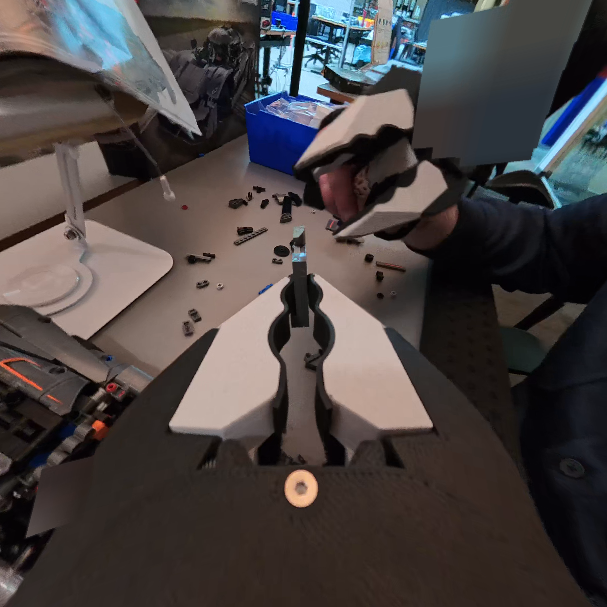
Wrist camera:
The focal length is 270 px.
From where this photo was taken, how far away is point 137,392 in centimetres? Answer: Approximately 19.1 centimeters.
How far back from the lens is point 104,107 in centimetres? Answer: Approximately 21.6 centimeters.
Estimate how far from the lens point 391,145 is. Report lengths in centimetres. Answer: Approximately 18.1 centimeters.
Depth reading at point 559,394 in centimetres? Answer: Approximately 25.2 centimeters.
